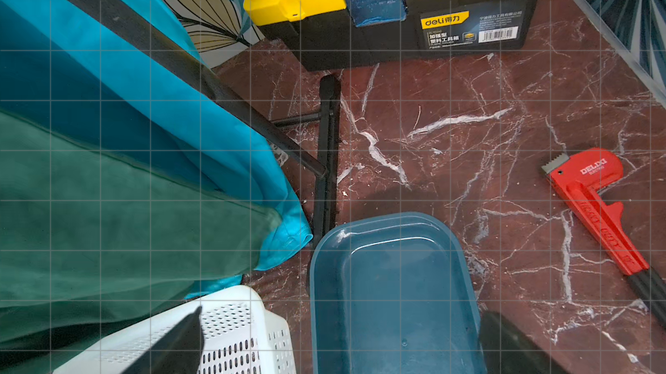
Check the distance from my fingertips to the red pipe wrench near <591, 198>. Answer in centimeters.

Around 31.3 centimeters

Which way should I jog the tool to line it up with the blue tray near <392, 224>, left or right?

Right

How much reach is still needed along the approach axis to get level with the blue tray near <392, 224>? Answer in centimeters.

Around 19.3 centimeters

